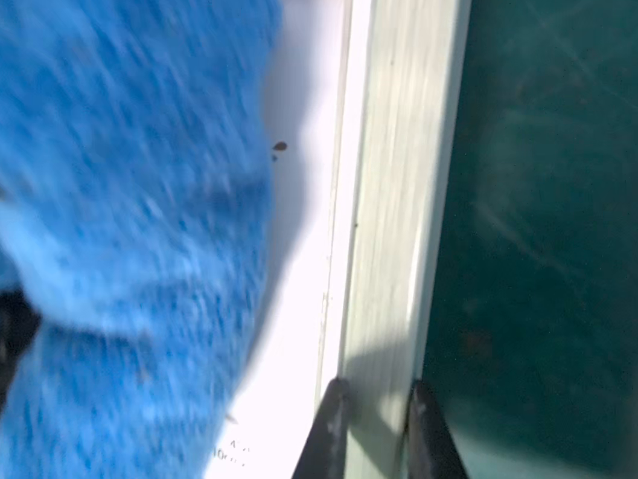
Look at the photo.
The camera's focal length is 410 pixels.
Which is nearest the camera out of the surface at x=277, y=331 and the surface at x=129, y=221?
The surface at x=129, y=221 is closer.

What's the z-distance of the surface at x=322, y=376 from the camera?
11.0cm from the camera.

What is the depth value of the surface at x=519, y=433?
About 9.9cm.

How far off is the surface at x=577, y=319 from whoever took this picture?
I'd say 8.7cm.

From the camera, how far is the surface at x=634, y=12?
Roughly 6.8cm.

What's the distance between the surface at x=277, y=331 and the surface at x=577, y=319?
7.3cm or so.

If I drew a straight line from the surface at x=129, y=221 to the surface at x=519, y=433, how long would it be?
Roughly 9.6cm.

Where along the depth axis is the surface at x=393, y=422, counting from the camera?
Estimated at 9.1cm.

